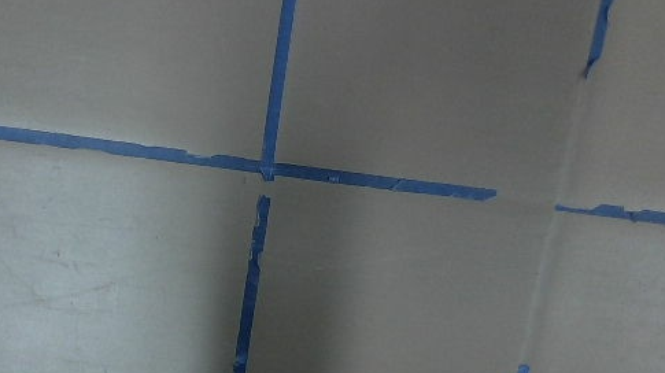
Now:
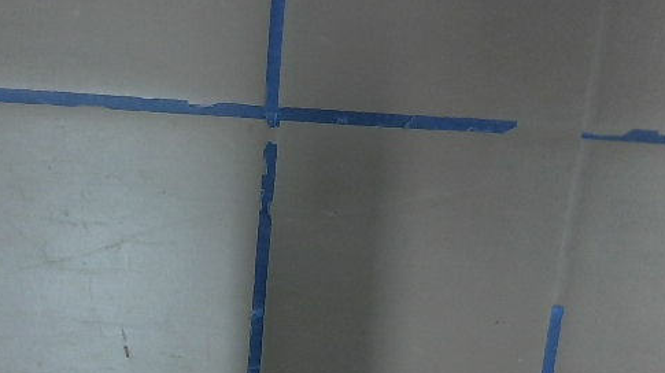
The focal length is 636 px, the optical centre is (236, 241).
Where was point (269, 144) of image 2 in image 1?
[263, 197]
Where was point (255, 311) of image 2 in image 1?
[238, 358]
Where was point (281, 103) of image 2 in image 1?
[277, 159]
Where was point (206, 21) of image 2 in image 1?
[209, 75]
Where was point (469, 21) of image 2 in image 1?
[458, 94]
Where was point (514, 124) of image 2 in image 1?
[494, 192]
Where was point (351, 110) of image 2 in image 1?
[343, 170]
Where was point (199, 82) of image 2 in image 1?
[199, 134]
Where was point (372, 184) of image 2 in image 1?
[358, 241]
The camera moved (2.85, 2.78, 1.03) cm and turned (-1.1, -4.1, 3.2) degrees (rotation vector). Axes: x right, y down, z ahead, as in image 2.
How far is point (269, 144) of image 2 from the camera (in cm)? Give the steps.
In image 1: (263, 197)
Lens distortion: small
With the camera's turn undone = (263, 197) rotated by (1.1, 4.1, -3.2) degrees = (306, 182)
Parallax in y = 182 - 144 = 38 px
Pixels from centre = 182 - 241 = -59 px
Depth = (focal length * move down - pixels from centre * move ahead) / parallax = (636 * 2.78 - (-59) * 1.03) / 38 = (1768.08 - (-60.77)) / 38 = 1828.85 / 38 = 48.1 cm
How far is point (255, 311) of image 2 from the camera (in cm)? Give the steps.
In image 1: (238, 358)
Lens distortion: small
With the camera's turn undone = (238, 358) rotated by (1.1, 4.1, -3.2) degrees = (290, 344)
Parallax in x = 290 - 255 = 35 px
Pixels from centre = 290 - 236 = 54 px
Depth = (focal length * move right - pixels from centre * move ahead) / parallax = (636 * 2.85 - 54 * 1.03) / 35 = (1812.6 - 55.62) / 35 = 1756.98 / 35 = 50.2 cm
